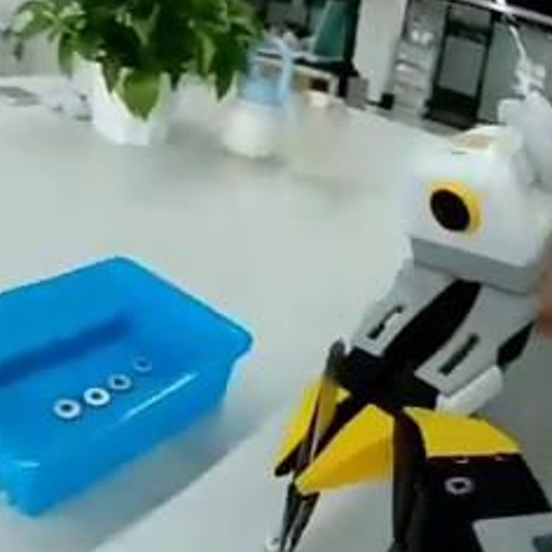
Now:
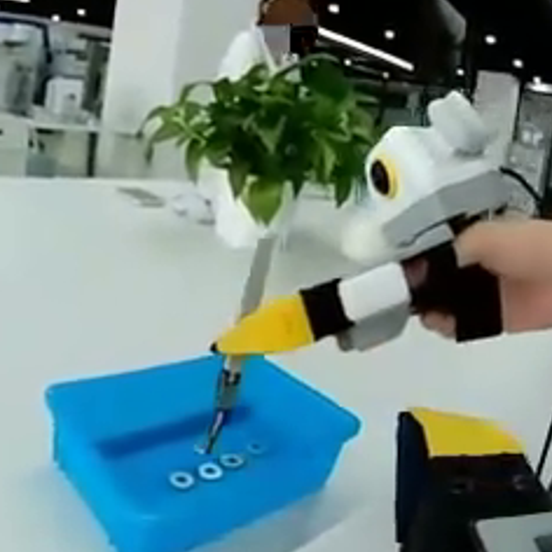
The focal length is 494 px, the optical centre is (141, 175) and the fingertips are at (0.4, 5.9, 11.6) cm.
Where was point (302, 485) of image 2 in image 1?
[196, 406]
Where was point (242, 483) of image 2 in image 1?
[131, 408]
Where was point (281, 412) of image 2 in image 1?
[165, 325]
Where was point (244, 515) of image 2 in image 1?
[137, 445]
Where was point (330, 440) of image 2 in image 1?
[221, 356]
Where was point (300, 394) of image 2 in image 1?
[182, 304]
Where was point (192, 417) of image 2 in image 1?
[71, 336]
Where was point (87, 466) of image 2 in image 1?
out of view
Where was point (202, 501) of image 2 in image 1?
[91, 433]
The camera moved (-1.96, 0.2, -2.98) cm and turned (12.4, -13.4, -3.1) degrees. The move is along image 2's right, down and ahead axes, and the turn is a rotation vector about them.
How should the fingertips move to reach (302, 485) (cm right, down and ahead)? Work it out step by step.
In image 1: (196, 406)
Lens distortion: too large to triangulate
Depth by eye ≈ 25.3 cm
Right of the camera ≈ 10.1 cm
Down from the camera ≈ 19.4 cm
Offset = (right, down, depth) - fingertips = (10.1, 19.4, 25.3) - (0.4, 5.9, 11.6) = (9.7, 13.5, 13.7) cm
If I closed now, would that point be between the fingertips? no
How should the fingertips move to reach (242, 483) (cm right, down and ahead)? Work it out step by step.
In image 1: (131, 408)
Lens distortion: too large to triangulate
Depth by eye ≈ 21.4 cm
Right of the camera ≈ 5.1 cm
Down from the camera ≈ 15.8 cm
Offset = (right, down, depth) - fingertips = (5.1, 15.8, 21.4) - (0.4, 5.9, 11.6) = (4.7, 9.9, 9.8) cm
If I closed now, would that point be between the fingertips? no
